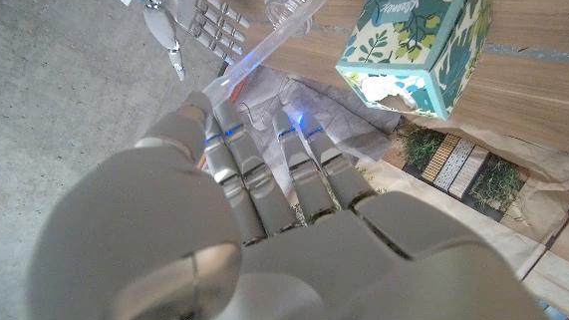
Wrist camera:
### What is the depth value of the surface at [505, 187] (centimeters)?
46.7 cm

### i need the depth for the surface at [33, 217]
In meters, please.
0.717 m

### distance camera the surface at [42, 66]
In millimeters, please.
628 mm

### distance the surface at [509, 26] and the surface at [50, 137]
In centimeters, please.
107.6 cm

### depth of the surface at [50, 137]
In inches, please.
27.0 in

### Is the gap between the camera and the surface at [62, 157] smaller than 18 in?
No

